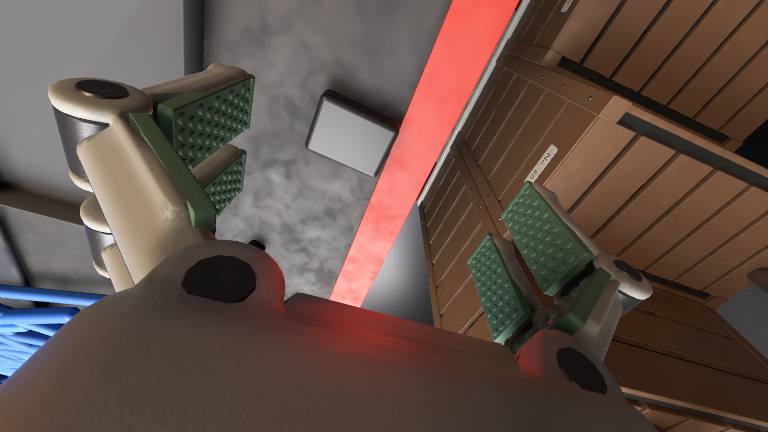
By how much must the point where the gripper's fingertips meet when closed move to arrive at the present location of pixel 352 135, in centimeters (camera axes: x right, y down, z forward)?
(-2.9, -6.3, 15.4)

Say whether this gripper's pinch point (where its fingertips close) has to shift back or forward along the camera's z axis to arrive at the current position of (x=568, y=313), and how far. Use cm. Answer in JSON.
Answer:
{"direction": "back", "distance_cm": 6.7}

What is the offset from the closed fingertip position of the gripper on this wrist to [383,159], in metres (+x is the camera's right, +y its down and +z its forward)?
(0.001, -0.043, 0.168)

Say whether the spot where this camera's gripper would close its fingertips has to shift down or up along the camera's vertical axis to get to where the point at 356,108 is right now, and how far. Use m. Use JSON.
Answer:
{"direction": "up", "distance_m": 0.085}

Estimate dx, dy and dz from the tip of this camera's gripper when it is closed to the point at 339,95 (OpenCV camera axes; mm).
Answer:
(-40, -99, 148)

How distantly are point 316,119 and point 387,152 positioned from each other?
0.242 ft

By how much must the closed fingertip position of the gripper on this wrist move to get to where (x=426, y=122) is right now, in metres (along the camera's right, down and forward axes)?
(0.044, -0.079, 0.165)

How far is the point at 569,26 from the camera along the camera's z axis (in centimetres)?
52.2

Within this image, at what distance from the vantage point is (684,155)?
41.4cm

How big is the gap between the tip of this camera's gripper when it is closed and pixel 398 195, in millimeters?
215

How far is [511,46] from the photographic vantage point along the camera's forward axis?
70.2 centimetres

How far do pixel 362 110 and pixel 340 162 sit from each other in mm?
56

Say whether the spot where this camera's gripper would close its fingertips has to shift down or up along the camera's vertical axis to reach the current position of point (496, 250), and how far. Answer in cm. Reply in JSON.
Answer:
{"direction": "down", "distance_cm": 2.9}

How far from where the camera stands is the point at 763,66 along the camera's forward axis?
55.1 cm

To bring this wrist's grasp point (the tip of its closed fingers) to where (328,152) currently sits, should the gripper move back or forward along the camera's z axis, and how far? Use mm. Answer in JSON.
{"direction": "forward", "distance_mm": 164}

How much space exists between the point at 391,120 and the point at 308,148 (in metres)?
0.086

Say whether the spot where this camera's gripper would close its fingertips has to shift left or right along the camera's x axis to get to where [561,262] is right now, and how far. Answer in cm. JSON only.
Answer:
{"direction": "right", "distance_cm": 5.8}

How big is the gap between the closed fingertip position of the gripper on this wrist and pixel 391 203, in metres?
0.221

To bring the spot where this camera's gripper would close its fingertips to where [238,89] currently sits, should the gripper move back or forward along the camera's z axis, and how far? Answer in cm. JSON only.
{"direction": "back", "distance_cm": 3.3}

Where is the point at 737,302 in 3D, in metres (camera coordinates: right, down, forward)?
(1.565, 0.383, 1.309)
